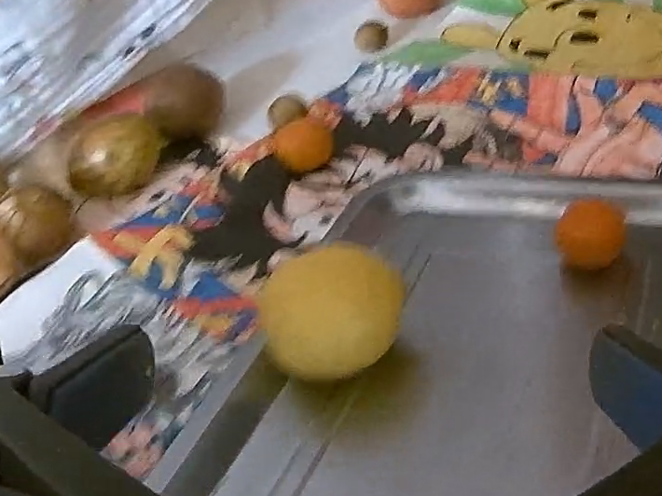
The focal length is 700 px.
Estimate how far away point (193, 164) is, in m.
0.47
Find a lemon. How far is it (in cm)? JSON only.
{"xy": [332, 312], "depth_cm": 27.1}
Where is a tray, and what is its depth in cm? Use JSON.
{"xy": [551, 418], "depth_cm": 25.0}
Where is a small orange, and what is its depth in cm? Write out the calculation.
Position in the image: (590, 234)
Endpoints: (590, 198), (590, 273)
Size in pixels = 273 - 198 = 75 px
True size ≈ 3.5 cm
Depth = focal length * true size / size in pixels = 700 * 3.5 / 75 = 32.7 cm
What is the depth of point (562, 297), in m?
0.30
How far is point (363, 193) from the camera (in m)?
0.39
